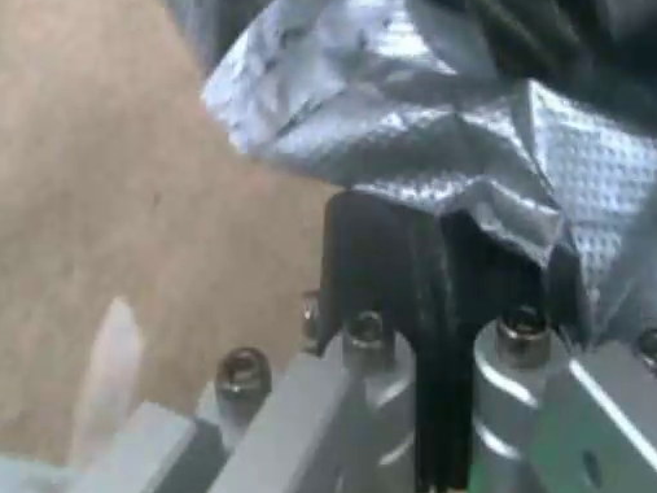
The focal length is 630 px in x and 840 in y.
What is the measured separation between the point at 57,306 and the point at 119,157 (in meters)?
0.12

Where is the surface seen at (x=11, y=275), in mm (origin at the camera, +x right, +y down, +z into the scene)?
(-300, 20, 608)

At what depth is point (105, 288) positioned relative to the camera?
577mm

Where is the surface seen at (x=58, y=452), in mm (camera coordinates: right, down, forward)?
(-221, 125, 537)

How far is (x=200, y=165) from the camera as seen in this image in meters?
0.59

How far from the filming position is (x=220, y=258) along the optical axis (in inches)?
21.85

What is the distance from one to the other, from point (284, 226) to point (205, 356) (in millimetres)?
104

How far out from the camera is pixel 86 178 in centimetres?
62.2

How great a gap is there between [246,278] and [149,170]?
0.14m

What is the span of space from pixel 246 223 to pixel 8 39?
371 mm

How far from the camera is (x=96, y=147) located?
2.074 ft

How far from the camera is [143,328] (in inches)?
21.77

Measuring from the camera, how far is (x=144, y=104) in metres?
0.63

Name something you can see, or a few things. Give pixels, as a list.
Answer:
- bag (455, 87)

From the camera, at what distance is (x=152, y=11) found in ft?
2.20
